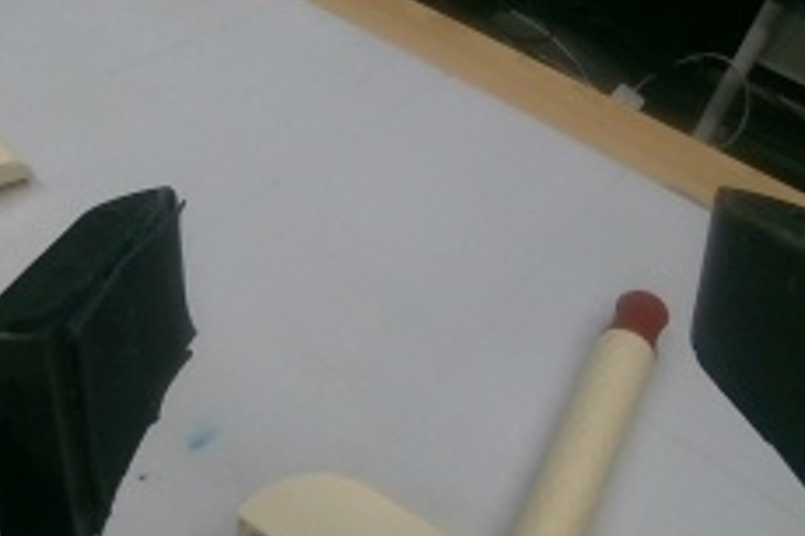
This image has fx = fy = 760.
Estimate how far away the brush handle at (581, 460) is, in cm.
24.4
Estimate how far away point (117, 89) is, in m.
0.394
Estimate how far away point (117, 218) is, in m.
0.087
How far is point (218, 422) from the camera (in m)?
0.261
